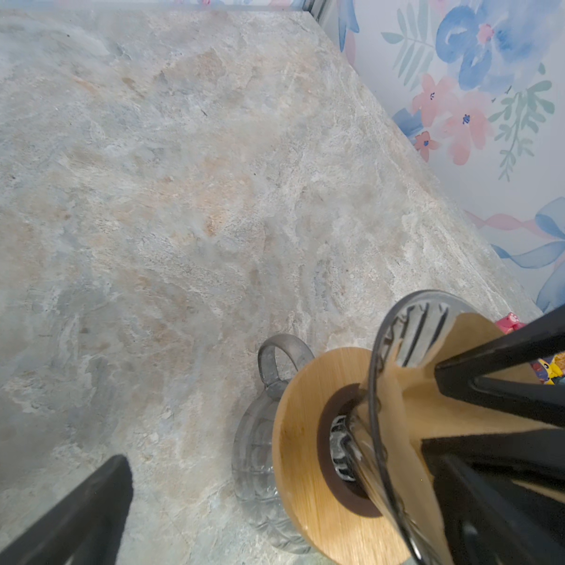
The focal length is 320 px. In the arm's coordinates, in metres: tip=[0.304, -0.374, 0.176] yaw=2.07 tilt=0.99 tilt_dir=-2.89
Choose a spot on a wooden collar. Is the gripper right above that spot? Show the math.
Wooden collar: at (302, 440)
Where the gripper would land: (203, 469)
Error right in the picture ≈ 0.032 m
Error up in the picture ≈ 0.012 m
Picture right, in the arm's axes = (cos(yaw), sin(yaw)) = (cos(2.07), sin(2.07)) = (-0.479, 0.878)
Picture up, in the arm's axes = (-sin(yaw), cos(yaw)) = (-0.878, -0.479)
Move = error right × picture right + error up × picture up = 0.032 × (-0.479, 0.878) + 0.012 × (-0.878, -0.479) = (-0.026, 0.022) m
Goal = tip + move = (0.304, -0.374) + (-0.026, 0.022) = (0.278, -0.352) m
Length of the move = √((-0.026)² + 0.022²) = 0.034 m
Lined up (within 0.02 m)? 0.034 ≥ 0.02, so no
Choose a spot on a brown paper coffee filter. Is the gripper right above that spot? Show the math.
Brown paper coffee filter: at (471, 334)
Where the gripper would land: (203, 469)
Error right in the picture ≈ 0.084 m
Error up in the picture ≈ 0.048 m
Picture right, in the arm's axes = (cos(yaw), sin(yaw)) = (cos(2.07), sin(2.07)) = (-0.479, 0.878)
Picture up, in the arm's axes = (-sin(yaw), cos(yaw)) = (-0.878, -0.479)
Move = error right × picture right + error up × picture up = 0.084 × (-0.479, 0.878) + 0.048 × (-0.878, -0.479) = (-0.082, 0.051) m
Goal = tip + move = (0.304, -0.374) + (-0.082, 0.051) = (0.222, -0.323) m
Length of the move = √((-0.082)² + 0.051²) = 0.097 m
Lined up (within 0.02 m)? 0.097 ≥ 0.02, so no
